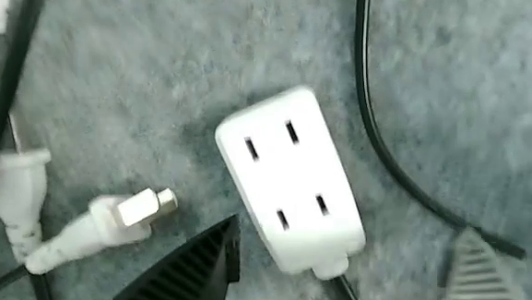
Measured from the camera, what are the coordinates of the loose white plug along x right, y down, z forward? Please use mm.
(-42, 15, 132)
